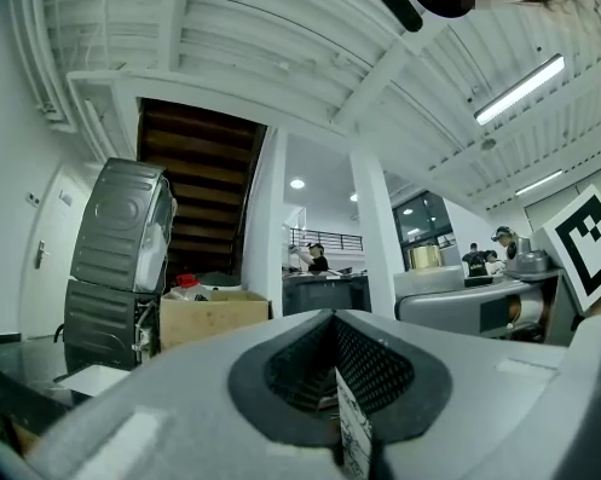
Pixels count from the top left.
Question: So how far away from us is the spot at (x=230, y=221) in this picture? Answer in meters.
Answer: 2.31 metres

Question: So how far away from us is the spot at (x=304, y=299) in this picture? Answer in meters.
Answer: 1.33 metres

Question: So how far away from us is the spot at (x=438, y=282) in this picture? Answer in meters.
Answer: 0.11 metres

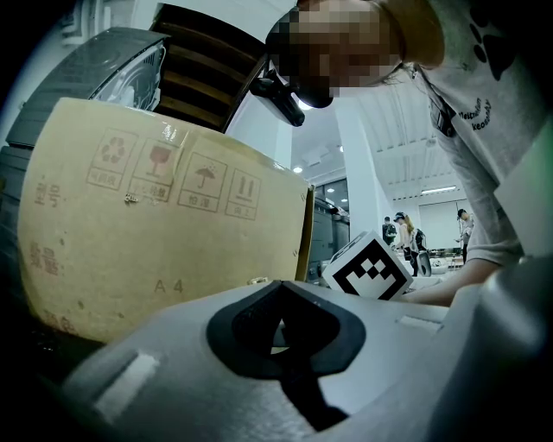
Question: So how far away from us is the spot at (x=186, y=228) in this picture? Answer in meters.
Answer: 0.13 metres

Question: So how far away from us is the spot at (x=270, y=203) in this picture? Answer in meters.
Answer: 0.22 metres

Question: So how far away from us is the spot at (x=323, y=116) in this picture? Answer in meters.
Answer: 3.26 metres

